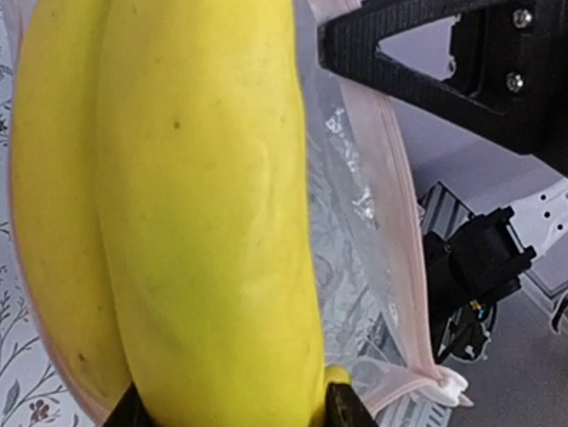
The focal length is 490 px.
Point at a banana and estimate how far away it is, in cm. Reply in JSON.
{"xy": [201, 106], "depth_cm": 6.4}
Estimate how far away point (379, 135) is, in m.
0.154
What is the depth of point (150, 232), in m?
0.066
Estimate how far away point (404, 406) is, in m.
0.428
